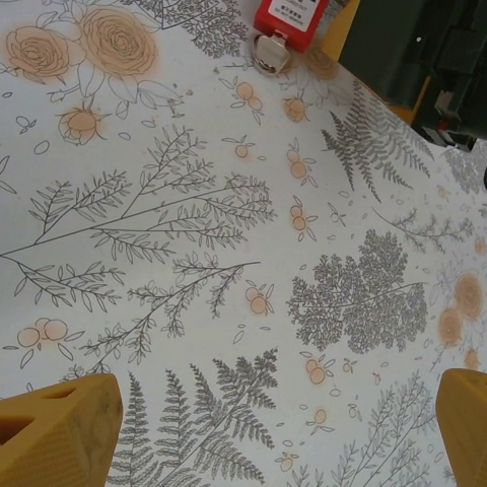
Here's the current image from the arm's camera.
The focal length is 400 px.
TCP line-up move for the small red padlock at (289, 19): Right: 1 cm / up: 9 cm.
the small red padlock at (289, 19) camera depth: 25 cm.
